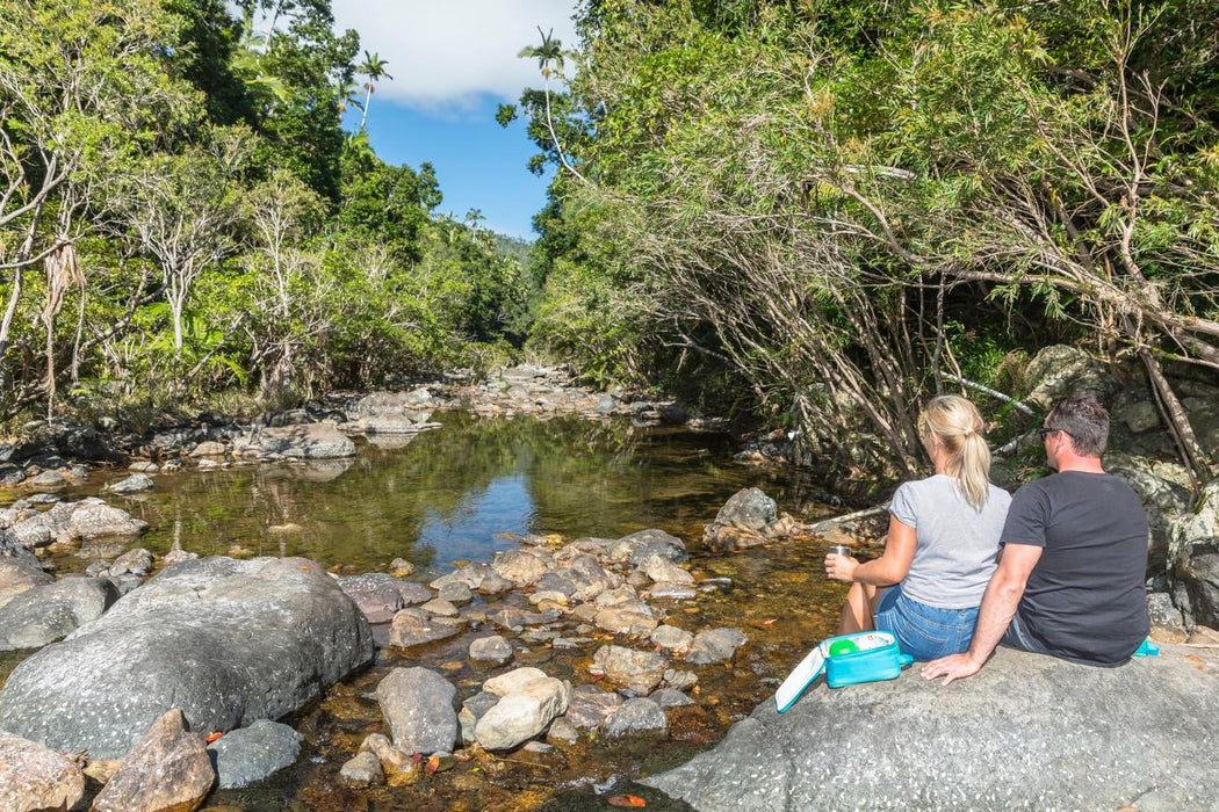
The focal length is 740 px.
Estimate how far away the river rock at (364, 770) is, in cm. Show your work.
Opposite edges: (338, 772), (383, 772)
Actual size ≈ 28.6 cm
Apparent size = 383 - 338 = 45 px
Depth = focal length × actual size / apparent size = 740 × 28.6 / 45 = 470.3 cm
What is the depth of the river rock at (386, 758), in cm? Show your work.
Opposite edges: (364, 738), (412, 775)
Actual size ≈ 40.4 cm
Apparent size = √((412 - 364)² + (775 - 738)²) = 61 px
Depth = focal length × actual size / apparent size = 740 × 40.4 / 61 = 490.1 cm
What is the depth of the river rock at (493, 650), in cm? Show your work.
Opposite edges: (468, 649), (513, 649)
Actual size ≈ 40.4 cm
Apparent size = 513 - 468 = 45 px
Depth = focal length × actual size / apparent size = 740 × 40.4 / 45 = 664.4 cm
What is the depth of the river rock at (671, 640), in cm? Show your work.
Opposite edges: (652, 632), (690, 646)
Actual size ≈ 38.1 cm
Apparent size = √((690 - 652)² + (646 - 632)²) = 40 px
Depth = focal length × actual size / apparent size = 740 × 38.1 / 40 = 704.9 cm
